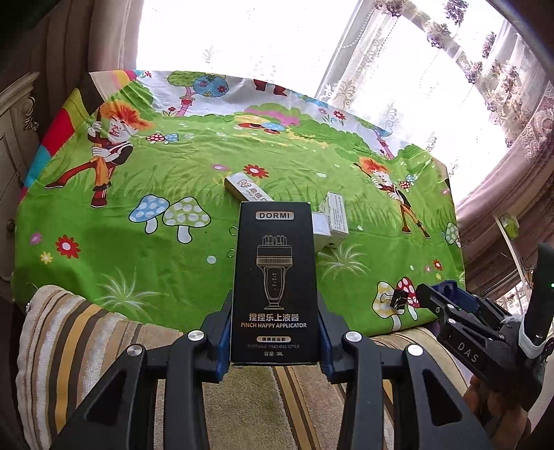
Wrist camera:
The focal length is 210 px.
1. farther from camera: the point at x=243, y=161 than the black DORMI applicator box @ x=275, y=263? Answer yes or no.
Yes.
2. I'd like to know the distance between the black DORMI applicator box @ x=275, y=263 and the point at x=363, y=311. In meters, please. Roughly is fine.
approx 0.19 m
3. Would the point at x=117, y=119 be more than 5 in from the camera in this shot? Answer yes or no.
Yes.
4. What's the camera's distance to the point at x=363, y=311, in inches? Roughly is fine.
About 9 in.
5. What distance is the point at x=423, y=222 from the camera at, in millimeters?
The point at x=423, y=222 sits about 420 mm away.
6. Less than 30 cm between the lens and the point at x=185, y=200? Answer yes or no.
Yes.
